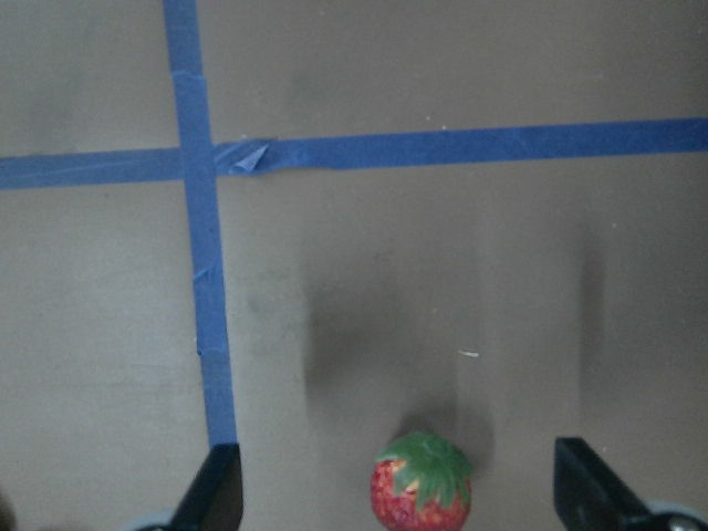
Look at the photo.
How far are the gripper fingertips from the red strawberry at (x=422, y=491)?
2.6 centimeters.
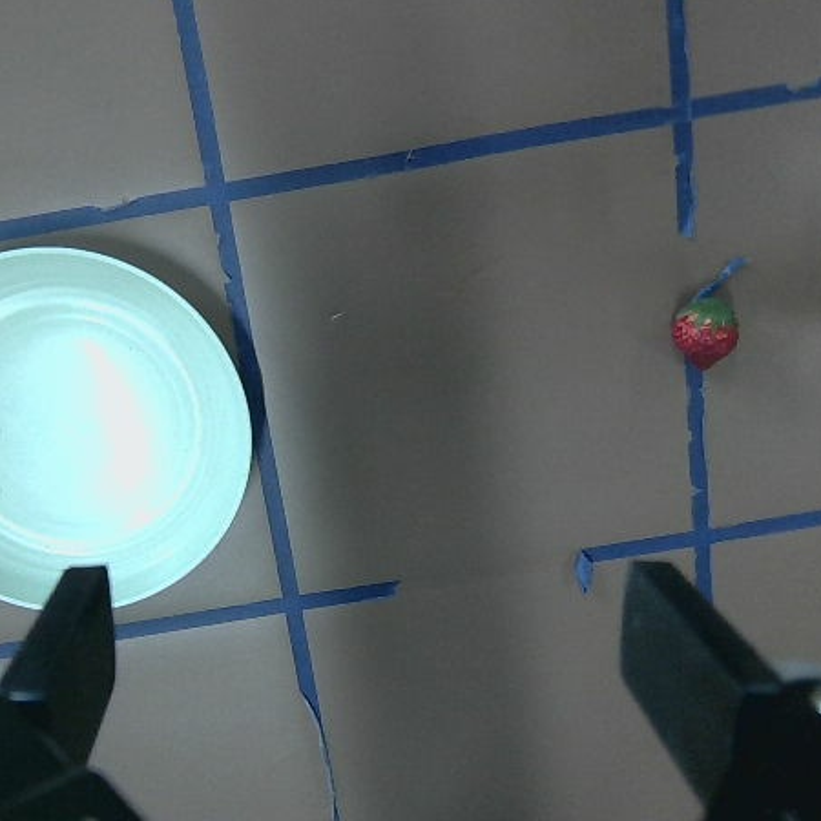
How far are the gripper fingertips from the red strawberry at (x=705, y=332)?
34.1 centimeters.
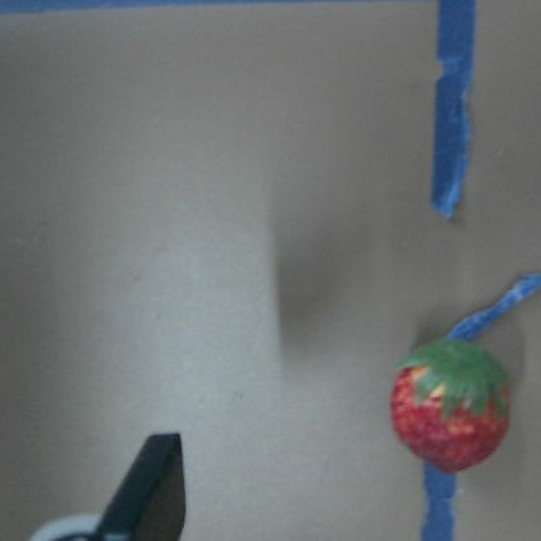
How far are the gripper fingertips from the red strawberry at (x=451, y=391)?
2.6 centimeters.
